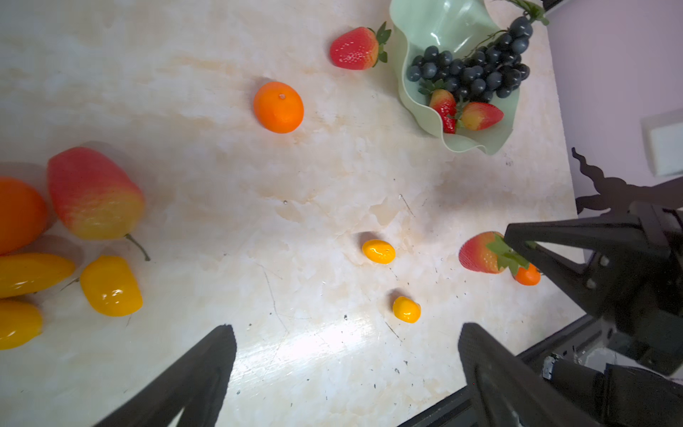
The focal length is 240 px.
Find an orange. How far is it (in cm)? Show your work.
Pixel: (278, 104)
Edge pixels: (264, 126), (293, 89)
Size in the image = √((293 − 264)² + (126 − 89)²) = 47 px
Actual size ≈ 4.1 cm
Distance = focal length × actual size / size in the image = 240 × 4.1 / 47 = 20.9 cm
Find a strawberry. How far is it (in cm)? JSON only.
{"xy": [356, 51], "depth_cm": 26.1}
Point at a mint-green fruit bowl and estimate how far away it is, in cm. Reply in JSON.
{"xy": [449, 24], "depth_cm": 34.1}
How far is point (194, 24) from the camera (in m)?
0.210
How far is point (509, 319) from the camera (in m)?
0.376
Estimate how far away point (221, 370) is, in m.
0.088
